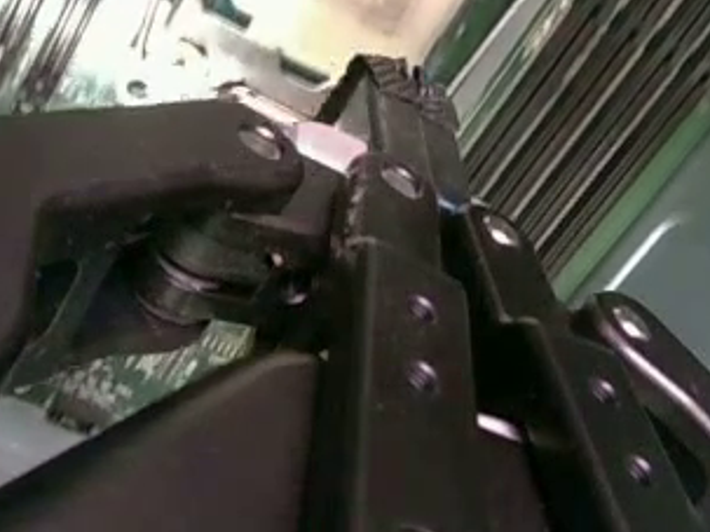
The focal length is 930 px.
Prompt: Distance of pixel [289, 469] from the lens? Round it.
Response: Roughly 8 centimeters from the viewpoint.

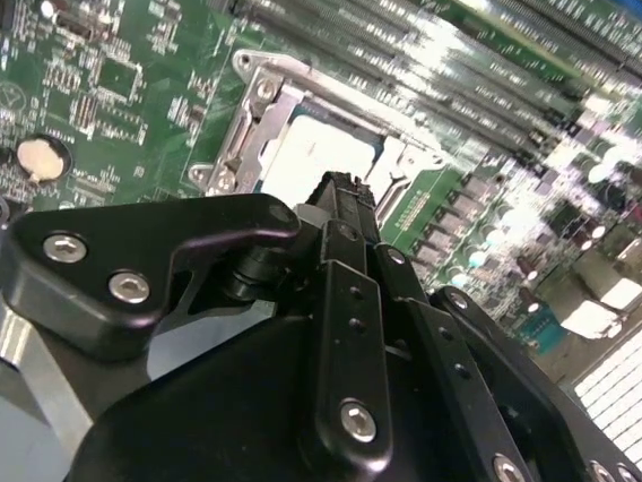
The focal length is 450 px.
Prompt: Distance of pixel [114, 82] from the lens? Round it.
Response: Roughly 18 centimeters from the viewpoint.

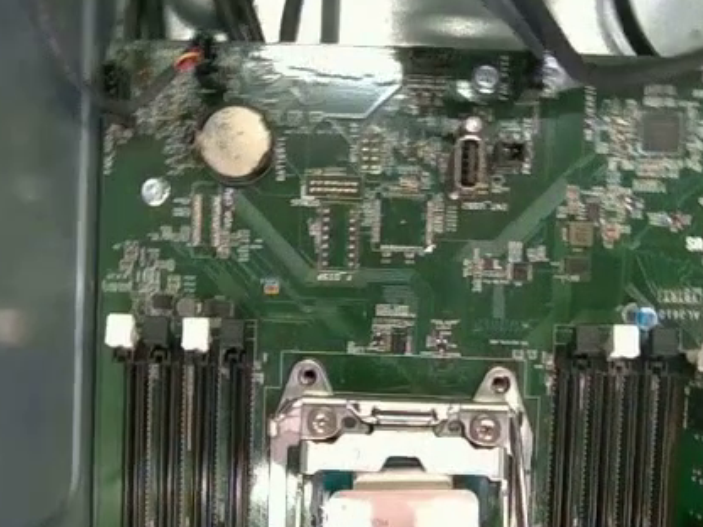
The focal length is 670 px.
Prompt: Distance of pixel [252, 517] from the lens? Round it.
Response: Roughly 19 centimeters from the viewpoint.

